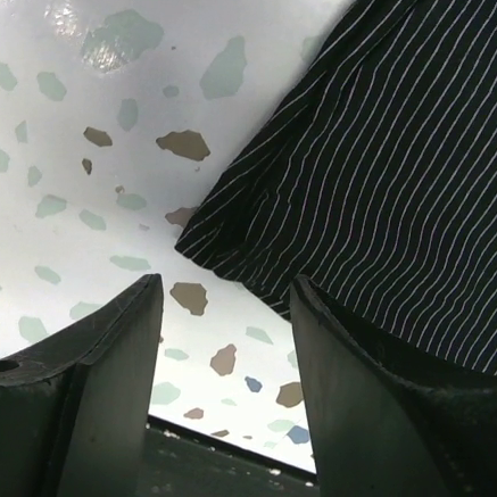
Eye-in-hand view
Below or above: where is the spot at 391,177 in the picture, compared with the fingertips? Above.
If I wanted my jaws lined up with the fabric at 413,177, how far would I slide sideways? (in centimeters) Right by 6.8 cm.
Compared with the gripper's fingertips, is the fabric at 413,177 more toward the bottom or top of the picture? Top.
